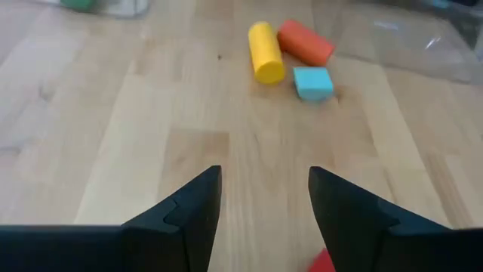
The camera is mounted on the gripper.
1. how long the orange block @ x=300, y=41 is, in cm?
Around 6.0 cm long.
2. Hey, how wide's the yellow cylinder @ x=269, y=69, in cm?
Roughly 2.7 cm.
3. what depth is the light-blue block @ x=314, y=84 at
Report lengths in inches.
9.1 in, roughly.
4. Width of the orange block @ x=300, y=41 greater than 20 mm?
Yes.
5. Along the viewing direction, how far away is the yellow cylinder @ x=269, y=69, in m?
About 0.228 m from the camera.
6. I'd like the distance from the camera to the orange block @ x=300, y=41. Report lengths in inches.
Close to 10.1 in.
